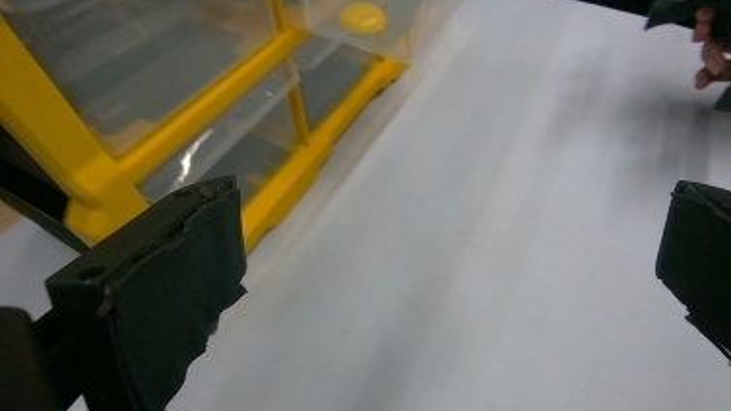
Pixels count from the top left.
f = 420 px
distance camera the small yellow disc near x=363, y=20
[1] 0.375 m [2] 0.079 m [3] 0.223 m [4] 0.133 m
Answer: 3
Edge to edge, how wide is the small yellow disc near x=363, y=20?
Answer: 0.016 m
